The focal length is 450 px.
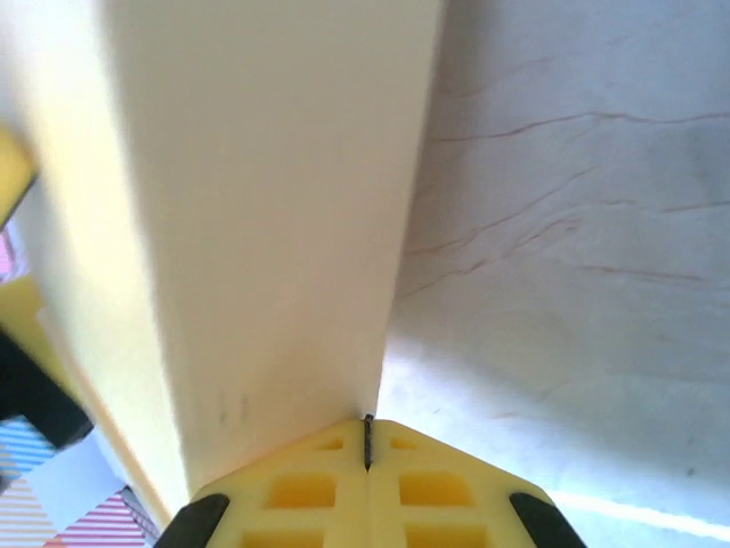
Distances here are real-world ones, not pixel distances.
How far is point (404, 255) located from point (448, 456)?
0.04 meters

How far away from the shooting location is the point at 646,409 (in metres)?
0.08

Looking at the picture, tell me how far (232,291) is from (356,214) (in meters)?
0.02

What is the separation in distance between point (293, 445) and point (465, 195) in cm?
5.4

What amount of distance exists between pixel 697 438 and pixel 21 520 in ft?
2.30

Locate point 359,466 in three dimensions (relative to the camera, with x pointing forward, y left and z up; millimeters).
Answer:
(70, 0, -30)

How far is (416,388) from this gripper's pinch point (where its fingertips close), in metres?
0.03

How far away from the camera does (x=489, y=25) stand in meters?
0.07

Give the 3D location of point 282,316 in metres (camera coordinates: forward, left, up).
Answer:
(0.070, 0.012, -0.006)

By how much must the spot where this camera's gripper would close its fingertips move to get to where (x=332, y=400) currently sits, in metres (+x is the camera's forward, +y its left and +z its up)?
(-0.007, 0.007, 0.011)

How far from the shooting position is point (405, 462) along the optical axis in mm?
71

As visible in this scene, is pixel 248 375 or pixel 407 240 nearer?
pixel 248 375

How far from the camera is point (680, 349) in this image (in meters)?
0.07

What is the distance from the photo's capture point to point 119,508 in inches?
23.61

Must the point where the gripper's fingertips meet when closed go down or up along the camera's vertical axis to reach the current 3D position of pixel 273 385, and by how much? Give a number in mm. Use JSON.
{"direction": "up", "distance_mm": 17}

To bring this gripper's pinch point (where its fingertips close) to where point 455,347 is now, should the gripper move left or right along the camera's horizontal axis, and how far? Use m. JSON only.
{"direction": "right", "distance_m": 0.020}

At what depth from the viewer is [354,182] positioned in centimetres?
6.5

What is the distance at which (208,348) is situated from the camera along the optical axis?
2.57 inches

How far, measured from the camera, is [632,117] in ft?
0.20

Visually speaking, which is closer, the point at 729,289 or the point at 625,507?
the point at 729,289

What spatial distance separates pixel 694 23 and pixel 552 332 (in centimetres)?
5.0

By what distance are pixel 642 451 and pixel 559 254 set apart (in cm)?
3.9

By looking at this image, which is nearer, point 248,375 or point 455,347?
point 248,375

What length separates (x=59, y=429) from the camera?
14.7 centimetres

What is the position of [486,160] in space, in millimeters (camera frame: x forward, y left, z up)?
(77, -22, 20)
